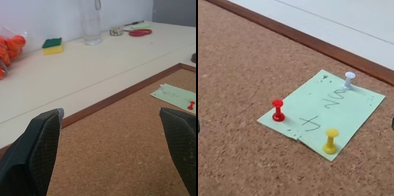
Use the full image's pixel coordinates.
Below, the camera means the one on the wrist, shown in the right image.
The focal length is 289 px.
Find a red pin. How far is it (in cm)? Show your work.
Pixel: (277, 110)
Edges: (277, 99), (279, 121)
Apparent size = sqrt((279 - 277)^2 + (121 - 99)^2) = 22 px
Real size: about 1.4 cm
Depth = focal length * real size / apparent size = 289 * 1.4 / 22 = 18.4 cm
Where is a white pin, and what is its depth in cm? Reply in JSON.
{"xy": [349, 79], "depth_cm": 19.8}
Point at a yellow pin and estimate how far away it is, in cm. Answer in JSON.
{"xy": [330, 140], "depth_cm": 14.9}
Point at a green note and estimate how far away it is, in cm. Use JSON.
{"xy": [323, 111], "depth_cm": 18.0}
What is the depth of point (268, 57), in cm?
23.7
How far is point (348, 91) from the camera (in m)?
0.201
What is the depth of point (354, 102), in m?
0.190
